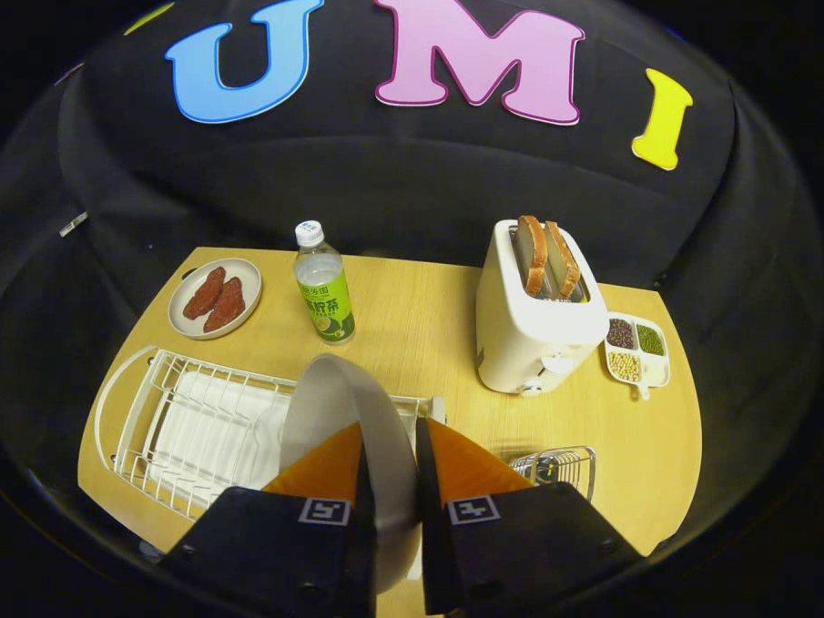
At which pixel can you see the green-labelled bottle, and how far away, in cm? If it isn't there, say "unknown".
323,286, 32.4 cm
At which pixel can you see a white toaster, and how far away, in cm? If it isn't there, say "unknown".
528,341, 27.0 cm
